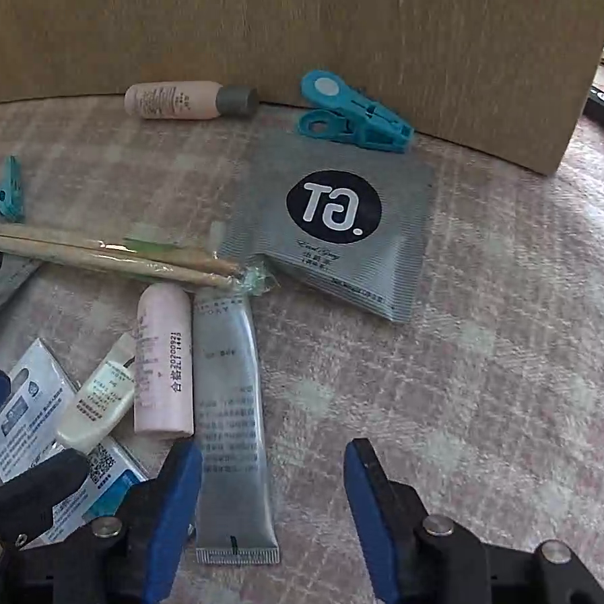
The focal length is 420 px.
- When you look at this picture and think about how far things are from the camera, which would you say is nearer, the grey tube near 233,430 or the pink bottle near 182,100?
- The grey tube is in front.
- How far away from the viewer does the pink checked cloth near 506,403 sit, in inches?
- 5.0 inches.
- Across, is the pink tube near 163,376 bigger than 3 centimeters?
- no
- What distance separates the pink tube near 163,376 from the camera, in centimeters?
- The camera is 13.2 centimeters from the pink tube near 163,376.
